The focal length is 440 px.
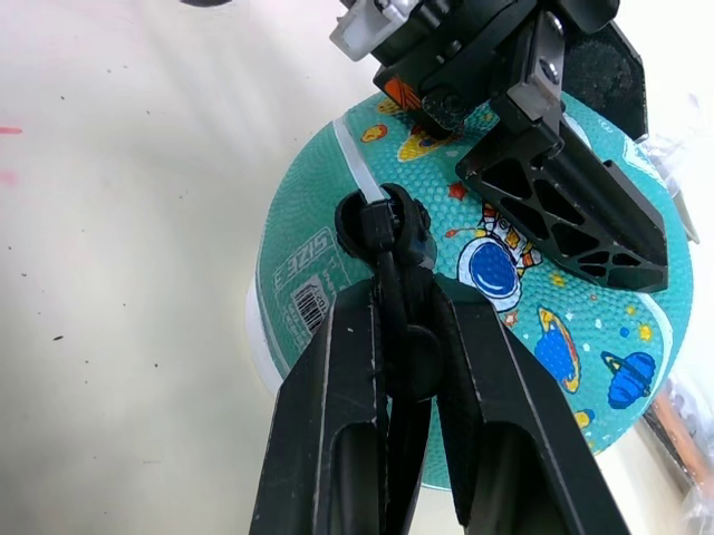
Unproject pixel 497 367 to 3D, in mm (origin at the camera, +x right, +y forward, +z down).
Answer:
(21, 66, 16)

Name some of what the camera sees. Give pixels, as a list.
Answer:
- needle (383, 219)

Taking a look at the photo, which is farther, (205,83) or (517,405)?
(205,83)

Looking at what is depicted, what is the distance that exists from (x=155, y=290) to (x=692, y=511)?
497 millimetres

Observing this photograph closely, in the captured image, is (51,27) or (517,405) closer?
(517,405)

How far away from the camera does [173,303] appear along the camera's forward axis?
193mm

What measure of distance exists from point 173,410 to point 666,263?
0.179m

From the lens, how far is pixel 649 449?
1.497 feet

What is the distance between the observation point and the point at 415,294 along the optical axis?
0.307 ft

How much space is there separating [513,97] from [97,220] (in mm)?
173

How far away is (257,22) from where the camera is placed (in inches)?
12.68

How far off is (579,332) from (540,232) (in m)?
0.032

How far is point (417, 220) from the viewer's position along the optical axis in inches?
4.08

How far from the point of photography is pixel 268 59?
31.1 cm

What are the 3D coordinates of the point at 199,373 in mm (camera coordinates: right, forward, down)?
(-69, 188, 47)

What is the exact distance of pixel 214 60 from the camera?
27.6 cm

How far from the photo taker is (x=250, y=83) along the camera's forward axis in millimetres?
288

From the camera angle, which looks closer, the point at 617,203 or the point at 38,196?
the point at 617,203
